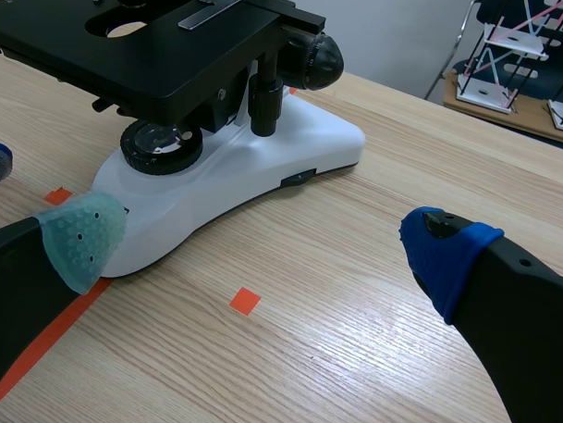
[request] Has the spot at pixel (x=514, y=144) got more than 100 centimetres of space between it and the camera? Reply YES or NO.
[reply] NO.
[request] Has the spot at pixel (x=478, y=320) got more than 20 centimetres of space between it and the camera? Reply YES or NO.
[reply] NO.
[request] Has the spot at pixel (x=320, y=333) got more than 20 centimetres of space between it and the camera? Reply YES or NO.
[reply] YES.
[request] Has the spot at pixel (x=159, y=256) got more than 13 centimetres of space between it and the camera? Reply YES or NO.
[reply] YES.
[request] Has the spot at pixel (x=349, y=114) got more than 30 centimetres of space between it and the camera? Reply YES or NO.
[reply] YES.
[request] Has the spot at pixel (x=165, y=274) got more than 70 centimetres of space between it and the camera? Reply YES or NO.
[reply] NO.
